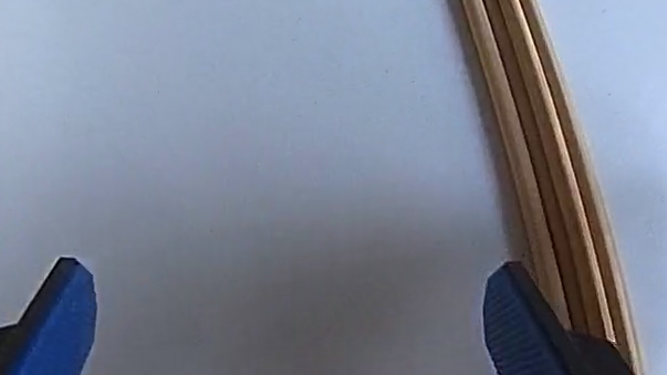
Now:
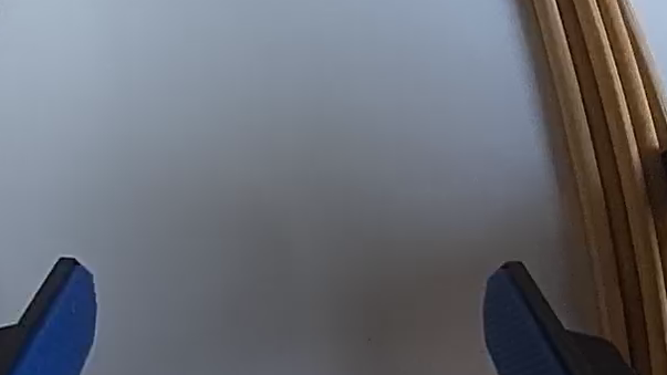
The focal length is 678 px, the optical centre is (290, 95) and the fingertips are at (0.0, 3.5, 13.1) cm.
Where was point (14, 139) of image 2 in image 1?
[0, 157]
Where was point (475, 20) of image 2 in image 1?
[418, 45]
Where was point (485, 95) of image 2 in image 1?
[430, 117]
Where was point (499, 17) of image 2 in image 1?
[440, 42]
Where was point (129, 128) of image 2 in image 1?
[104, 147]
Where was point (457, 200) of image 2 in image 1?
[410, 213]
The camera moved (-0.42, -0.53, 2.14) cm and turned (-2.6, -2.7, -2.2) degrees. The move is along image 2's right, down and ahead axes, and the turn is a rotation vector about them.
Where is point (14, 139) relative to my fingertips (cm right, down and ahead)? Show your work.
In image 1: (0, 157)
Lens distortion: noticeable, but triangulation still works here
With the camera's turn undone = (0, 157) rotated by (2.6, 2.7, 2.2) degrees = (36, 115)
Parallax in y = 115 - 139 = -24 px
Pixels from centre = 115 - 95 = 20 px
Depth = (focal length * move down - pixels from centre * move ahead) / parallax = (678 * (-0.53) - 20 * 2.14) / (-24) = (-359.34 - 42.8) / (-24) = -402.14 / (-24) = 16.8 cm
Right of the camera: about -7.3 cm
Down from the camera: about 1.2 cm
From the fingertips = (right, down, depth) - fingertips = (-7.3, 1.2, 16.8) - (0.0, 3.5, 13.1) = (-7.3, -2.3, 3.7) cm
If I closed now, would that point be between the fingertips? no
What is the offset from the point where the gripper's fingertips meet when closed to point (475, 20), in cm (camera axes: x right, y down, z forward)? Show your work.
In image 1: (418, 45)
Lens distortion: too large to triangulate
Depth: about 19.2 cm
Right of the camera: about 5.4 cm
Down from the camera: about -2.2 cm
From the fingertips = (right, down, depth) - fingertips = (5.4, -2.2, 19.2) - (0.0, 3.5, 13.1) = (5.4, -5.7, 6.1) cm
If I closed now, would that point be between the fingertips? no
